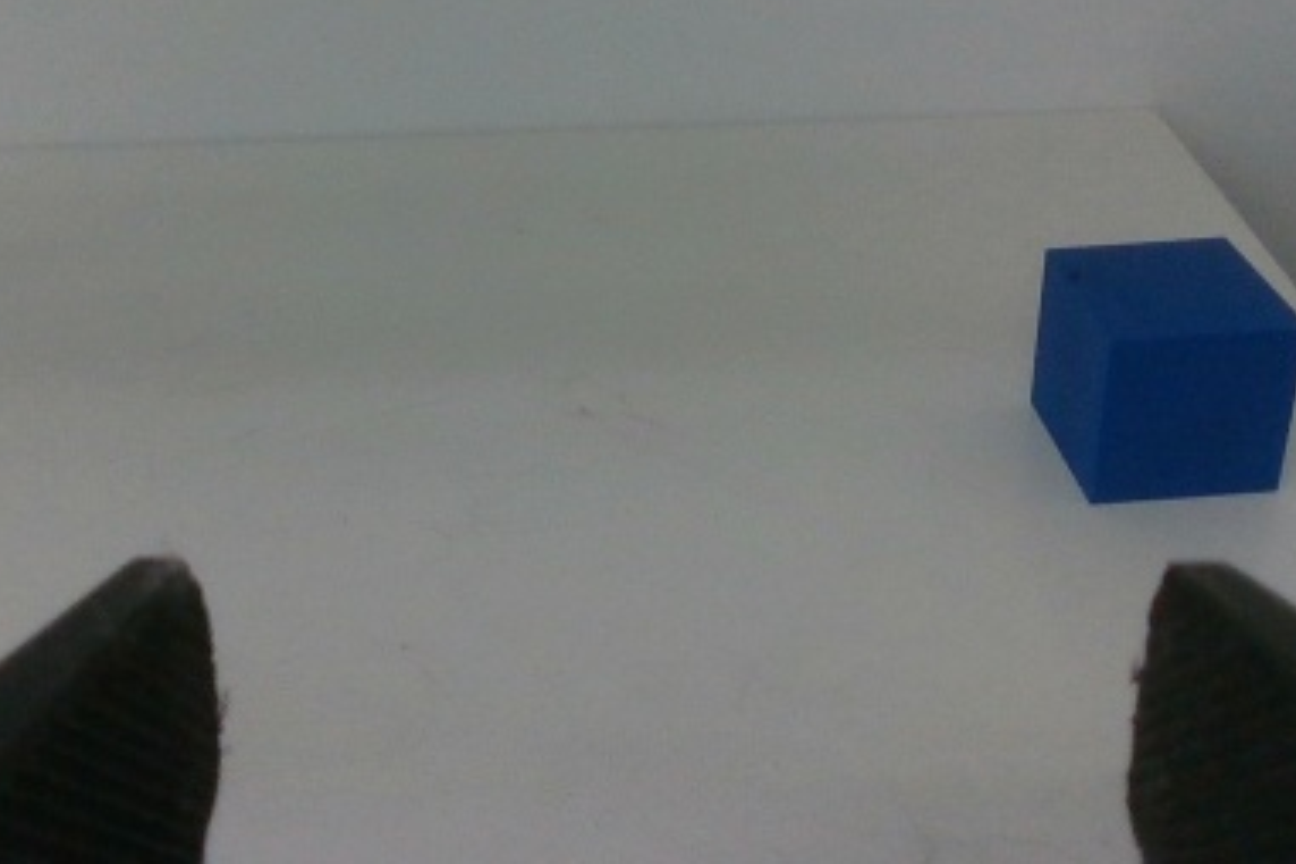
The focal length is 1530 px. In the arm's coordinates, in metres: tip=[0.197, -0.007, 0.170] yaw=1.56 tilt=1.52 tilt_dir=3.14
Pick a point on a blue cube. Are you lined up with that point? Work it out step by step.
Blue cube: at (1171, 362)
Spot straight below the gripper: below the image
Gap right in the image ≈ 0.128 m
Gap up in the image ≈ 0.244 m
Image right, in the arm's axes = (cos(yaw), sin(yaw)) = (cos(1.56), sin(1.56)) = (0.011, 1.000)
Image up, in the arm's axes = (-sin(yaw), cos(yaw)) = (-1.000, 0.011)
Move = gap right * image right + gap up * image up = 0.128 * (0.011, 1.000) + 0.244 * (-1.000, 0.011) = (-0.243, 0.131) m
Goal = tip + move = (0.197, -0.007) + (-0.243, 0.131) = (-0.046, 0.124) m
Distance to move = sqrt((-0.243)^2 + 0.131^2) = 0.276 m
Lined up (within 0.02 m)? 0.276 >= 0.02, so no
